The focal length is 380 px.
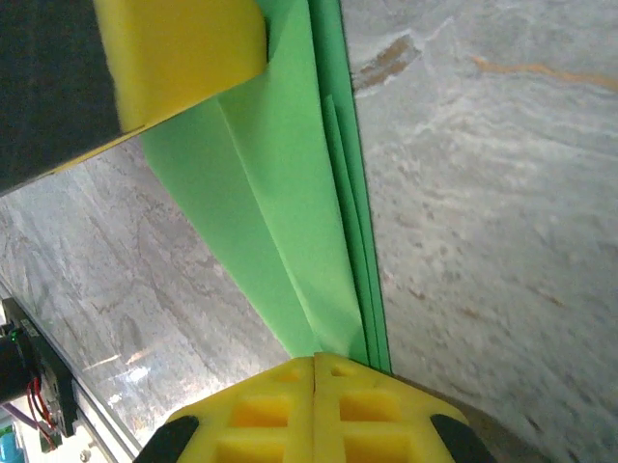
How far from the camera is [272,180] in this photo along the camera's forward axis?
0.10 metres

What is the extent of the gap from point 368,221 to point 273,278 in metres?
0.04

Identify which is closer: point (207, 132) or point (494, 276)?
point (494, 276)

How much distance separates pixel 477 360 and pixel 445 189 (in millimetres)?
33

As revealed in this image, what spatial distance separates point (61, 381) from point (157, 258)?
241mm

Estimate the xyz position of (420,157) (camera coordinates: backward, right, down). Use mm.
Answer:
(-72, 21, -14)

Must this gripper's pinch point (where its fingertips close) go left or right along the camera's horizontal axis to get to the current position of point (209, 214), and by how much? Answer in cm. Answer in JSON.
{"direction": "left", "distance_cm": 3.4}

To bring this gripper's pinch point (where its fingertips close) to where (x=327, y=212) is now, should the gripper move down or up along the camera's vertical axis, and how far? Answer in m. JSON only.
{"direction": "up", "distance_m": 0.040}

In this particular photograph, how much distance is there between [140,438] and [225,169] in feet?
0.63

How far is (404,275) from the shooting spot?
7.9 cm

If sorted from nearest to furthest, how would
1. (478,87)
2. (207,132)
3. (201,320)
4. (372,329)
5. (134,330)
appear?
(478,87) < (372,329) < (207,132) < (201,320) < (134,330)

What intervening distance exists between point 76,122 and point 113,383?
8.52 inches

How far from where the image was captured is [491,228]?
66 millimetres

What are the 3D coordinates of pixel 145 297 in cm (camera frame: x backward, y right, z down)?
(-17.4, -7.6, 3.0)

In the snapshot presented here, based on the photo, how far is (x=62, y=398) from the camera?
317 mm

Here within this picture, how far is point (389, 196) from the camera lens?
78 mm

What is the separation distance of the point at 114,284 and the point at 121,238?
0.03m

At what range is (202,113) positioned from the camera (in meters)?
0.12

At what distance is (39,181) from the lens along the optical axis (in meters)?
0.26

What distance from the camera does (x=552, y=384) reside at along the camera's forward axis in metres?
0.06

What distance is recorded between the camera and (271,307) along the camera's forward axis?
4.34 inches

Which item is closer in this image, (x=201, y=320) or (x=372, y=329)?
(x=372, y=329)

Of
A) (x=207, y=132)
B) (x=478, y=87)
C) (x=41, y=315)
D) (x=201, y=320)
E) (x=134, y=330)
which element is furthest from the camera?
(x=41, y=315)

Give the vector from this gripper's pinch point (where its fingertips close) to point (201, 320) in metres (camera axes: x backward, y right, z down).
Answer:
(-0.049, -0.042, -0.002)

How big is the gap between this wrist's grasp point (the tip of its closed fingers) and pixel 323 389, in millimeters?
21

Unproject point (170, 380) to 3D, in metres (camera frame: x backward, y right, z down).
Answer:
(-0.173, -0.064, 0.069)
